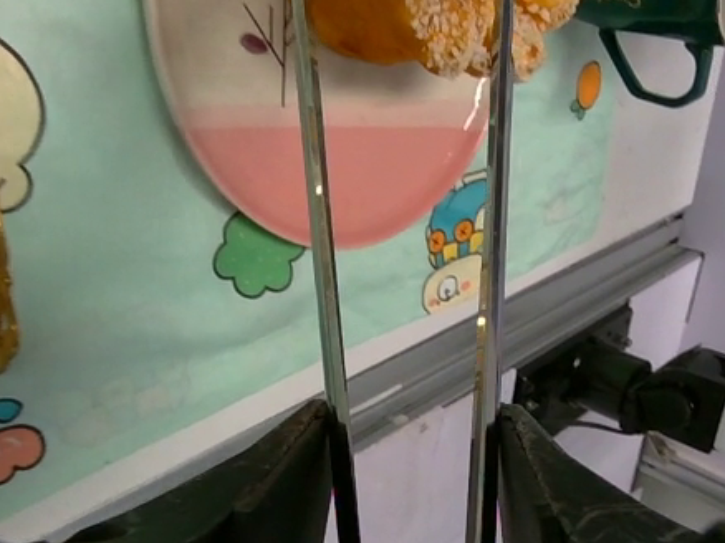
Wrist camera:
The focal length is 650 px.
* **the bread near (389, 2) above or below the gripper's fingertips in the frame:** above
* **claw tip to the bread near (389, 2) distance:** 0.15 m
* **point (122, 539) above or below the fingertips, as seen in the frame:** below
